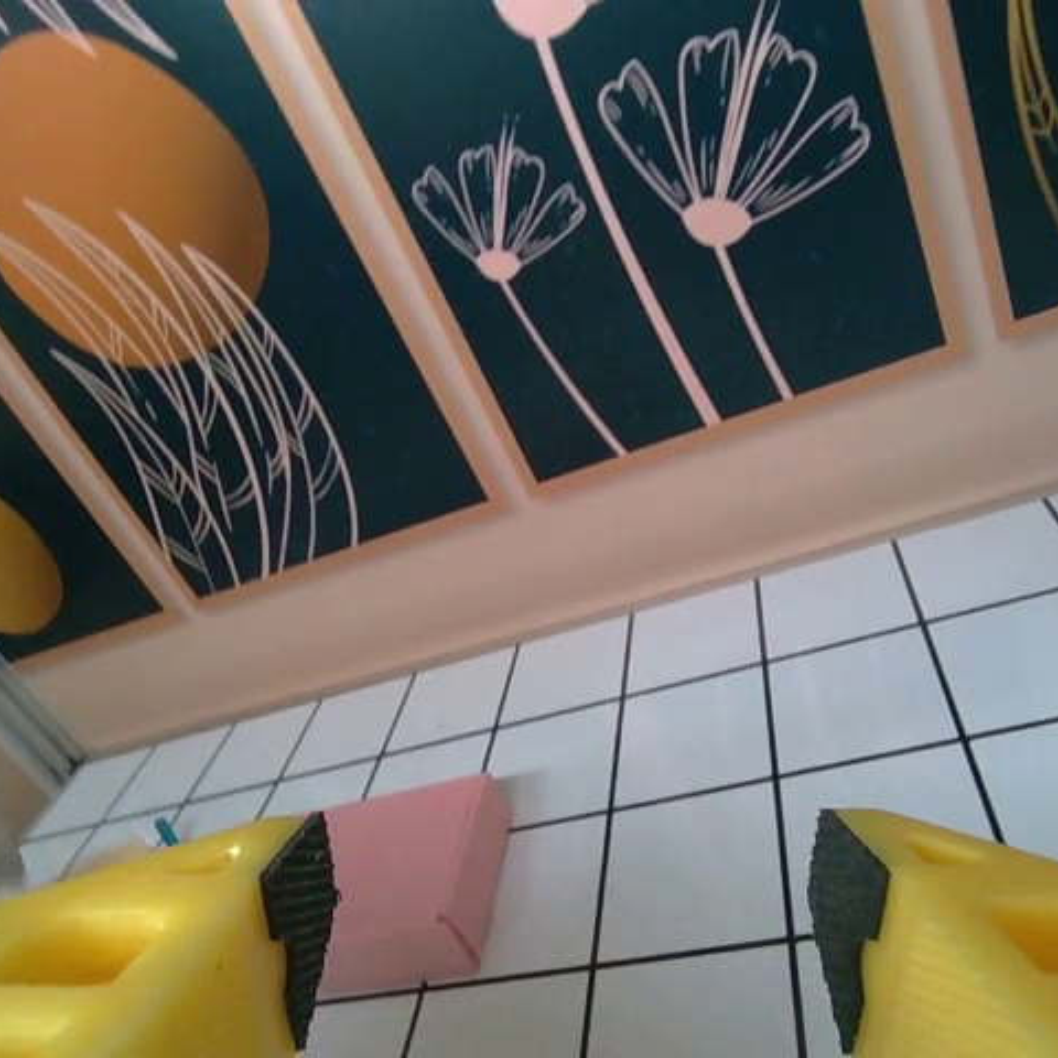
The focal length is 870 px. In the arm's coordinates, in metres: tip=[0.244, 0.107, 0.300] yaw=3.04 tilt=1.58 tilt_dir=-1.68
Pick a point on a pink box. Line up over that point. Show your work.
Pink box: pixel (415, 854)
Where the gripper would land: below the image
Gap right in the image ~ -0.201 m
Gap up in the image ~ 0.298 m
Image right, in the arm's axes = (cos(yaw), sin(yaw)) = (cos(3.04), sin(3.04)) = (-0.995, 0.101)
Image up, in the arm's axes = (-sin(yaw), cos(yaw)) = (-0.101, -0.995)
Move = gap right * image right + gap up * image up = -0.201 * (-0.995, 0.101) + 0.298 * (-0.101, -0.995) = (0.170, -0.317) m
Goal = tip + move = (0.244, 0.107) + (0.170, -0.317) = (0.414, -0.210) m
Distance to move = sqrt(0.170**2 + (-0.317)**2) = 0.360 m
Lined up already (within 0.02 m)? 0.360 >= 0.02, so no
